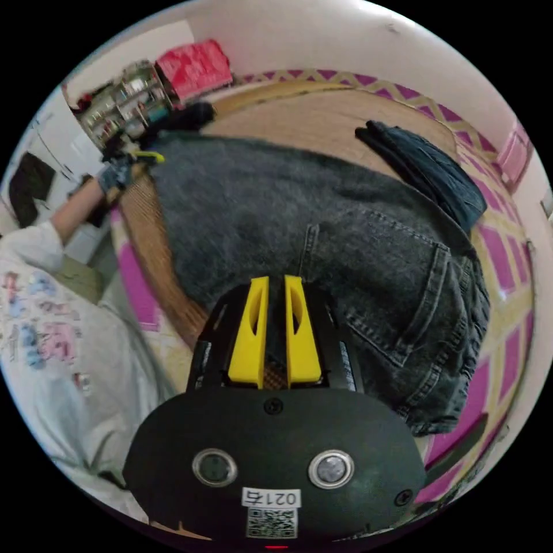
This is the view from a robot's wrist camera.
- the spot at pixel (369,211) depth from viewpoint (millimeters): 208
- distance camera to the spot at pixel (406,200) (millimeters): 197
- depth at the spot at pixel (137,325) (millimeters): 231
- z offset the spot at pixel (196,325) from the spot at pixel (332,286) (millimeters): 28
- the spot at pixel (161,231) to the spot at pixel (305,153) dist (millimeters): 354
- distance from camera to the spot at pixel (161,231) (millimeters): 287
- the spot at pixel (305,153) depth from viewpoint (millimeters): 281
